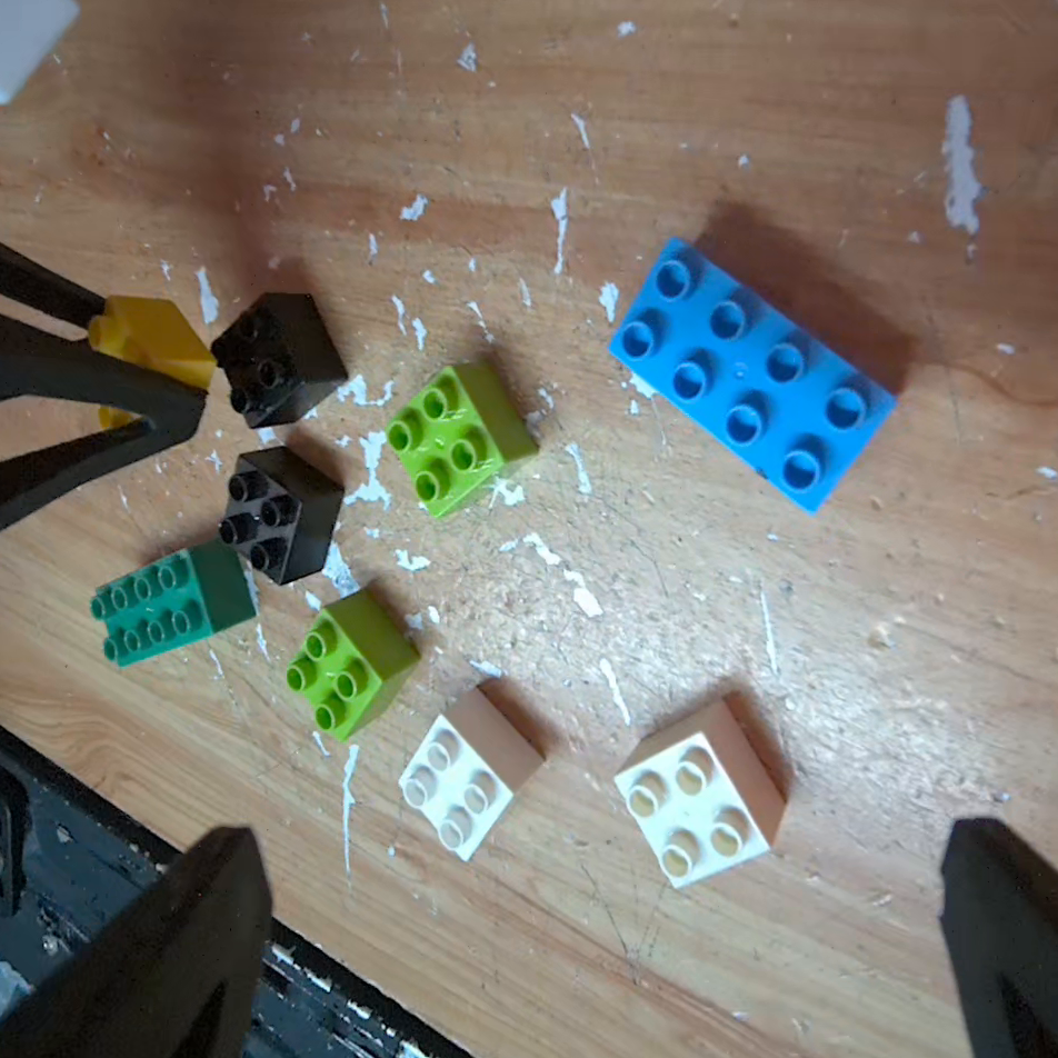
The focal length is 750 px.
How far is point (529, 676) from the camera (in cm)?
23.8
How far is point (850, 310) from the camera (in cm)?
18.3
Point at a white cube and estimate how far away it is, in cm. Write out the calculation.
Location: (695, 784)
Edge pixels: (643, 831), (761, 763)
Apparent span = sqrt((761 - 643)^2 + (831 - 763)^2) = 136 px
True span ≈ 3.6 cm
Depth = focal length * true span / apparent span = 750 * 3.6 / 136 = 19.9 cm
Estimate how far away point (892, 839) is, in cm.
19.2
